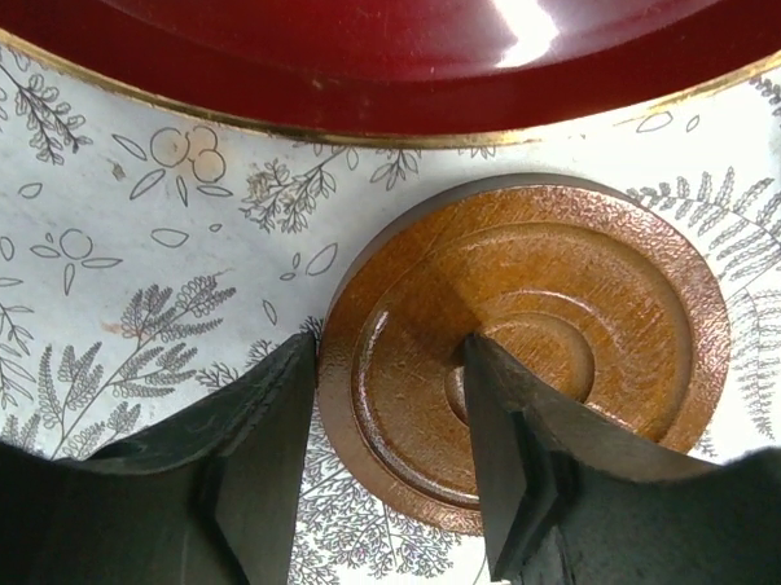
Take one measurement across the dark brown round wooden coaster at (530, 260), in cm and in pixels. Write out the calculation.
Real size: about 10.7 cm
Opposite edges: (323, 419), (705, 265)
Size in pixels = sqrt((705 - 323)^2 + (419 - 265)^2) = 412 px
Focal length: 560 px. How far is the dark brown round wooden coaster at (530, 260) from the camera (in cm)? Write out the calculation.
Depth = focal length * real size / size in pixels = 560 * 10.7 / 412 = 14.5 cm
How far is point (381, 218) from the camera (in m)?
0.139
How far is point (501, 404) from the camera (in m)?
0.101
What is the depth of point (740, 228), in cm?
14.3
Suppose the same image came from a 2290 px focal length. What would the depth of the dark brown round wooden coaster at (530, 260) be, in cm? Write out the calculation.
Depth = focal length * real size / size in pixels = 2290 * 10.7 / 412 = 59.5 cm
